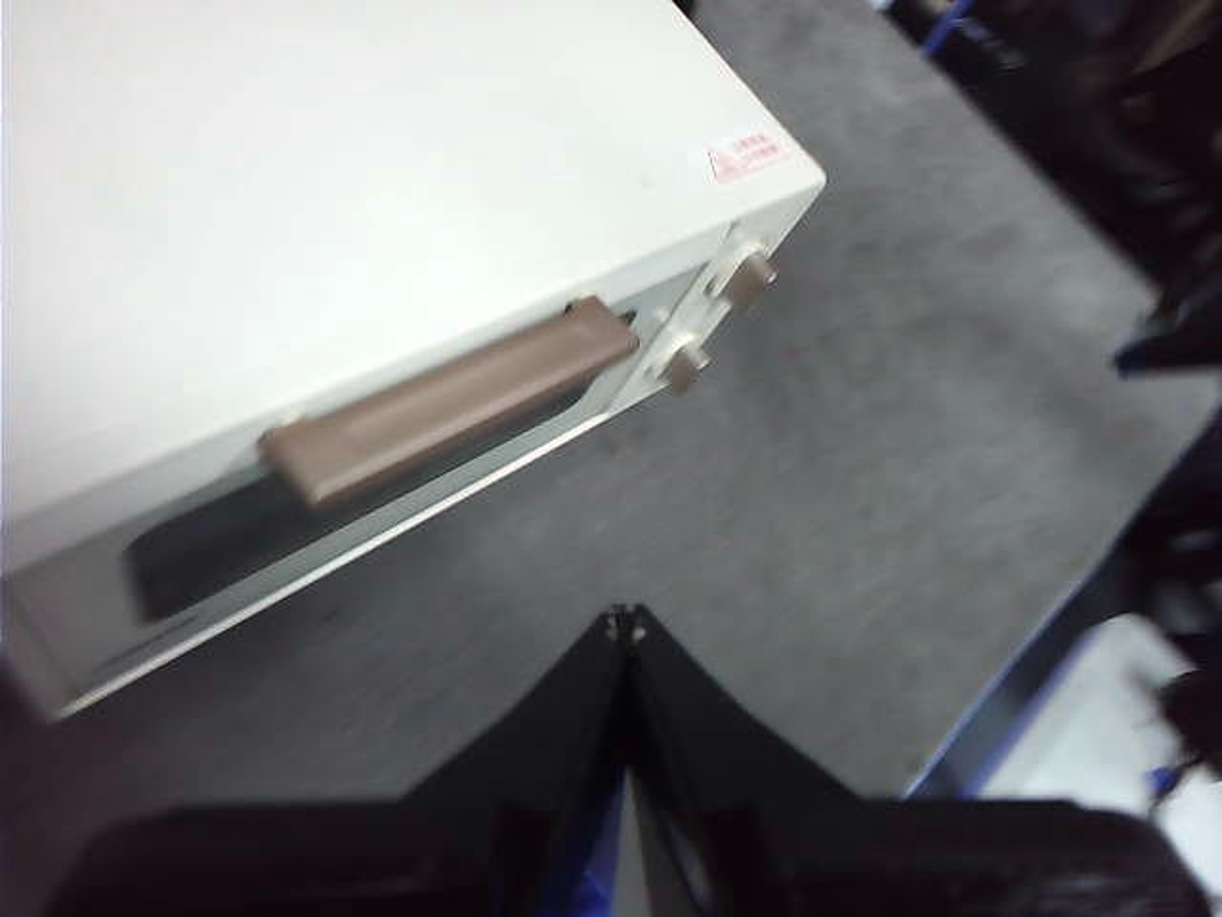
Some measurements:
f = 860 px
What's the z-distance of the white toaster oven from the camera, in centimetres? 26.3
